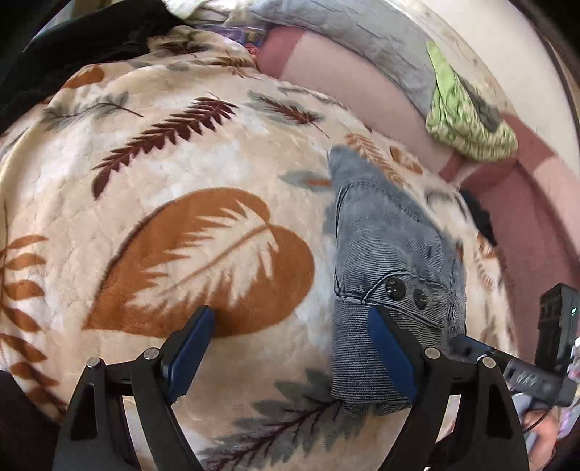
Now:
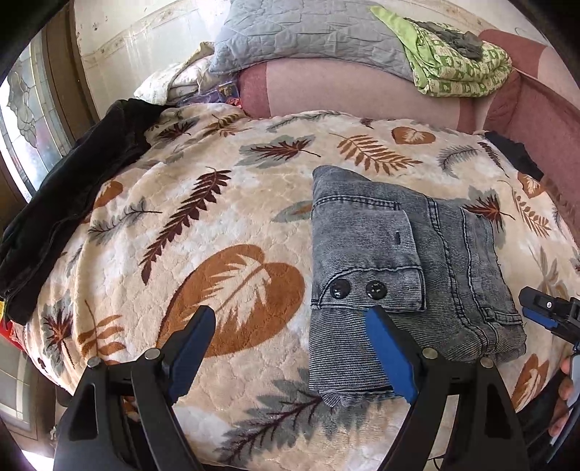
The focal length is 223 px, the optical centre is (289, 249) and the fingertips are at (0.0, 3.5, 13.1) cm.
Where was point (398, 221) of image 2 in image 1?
[430, 236]
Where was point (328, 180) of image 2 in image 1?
[366, 166]
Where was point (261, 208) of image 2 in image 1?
[268, 160]
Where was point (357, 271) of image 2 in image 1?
[408, 275]
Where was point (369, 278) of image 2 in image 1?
[415, 285]
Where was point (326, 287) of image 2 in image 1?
[379, 283]
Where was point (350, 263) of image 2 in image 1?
[403, 264]
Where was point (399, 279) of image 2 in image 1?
[433, 294]
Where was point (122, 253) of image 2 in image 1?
[75, 148]
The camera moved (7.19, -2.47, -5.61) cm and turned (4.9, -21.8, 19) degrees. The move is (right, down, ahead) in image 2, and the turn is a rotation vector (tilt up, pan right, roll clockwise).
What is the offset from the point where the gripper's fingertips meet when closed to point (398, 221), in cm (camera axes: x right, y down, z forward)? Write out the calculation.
Same point in image 1: (430, 236)
Lens distortion: too large to triangulate
Depth by eye ~ 17.3 cm
Right of the camera ~ 9.3 cm
Down from the camera ~ -2.3 cm
Offset = (right, down, depth) - fingertips = (9.3, -2.3, 17.3) - (0.0, 3.5, 13.1) = (9.3, -5.8, 4.2) cm
Is that point where the fingertips would close? no
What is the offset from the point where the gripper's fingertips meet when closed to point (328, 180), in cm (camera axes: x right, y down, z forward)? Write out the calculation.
Same point in image 1: (366, 166)
Lens distortion: small
With the camera's turn undone = (366, 166) rotated by (-4.9, 21.8, -19) degrees = (437, 133)
Disparity in x = 437 - 328 = 109 px
Pixels from centre = 437 - 289 = 148 px
Depth = (focal length * move right - pixels from centre * move ahead) / disparity = (223 * 7.19 - 148 * (-5.61)) / 109 = (1603.37 - (-830.28)) / 109 = 2433.65 / 109 = 22.3 cm
Right of the camera ~ 4.1 cm
Down from the camera ~ -7.2 cm
Offset = (right, down, depth) - fingertips = (4.1, -7.2, 22.3) - (0.0, 3.5, 13.1) = (4.1, -10.7, 9.2) cm
Is that point where the fingertips would close? no
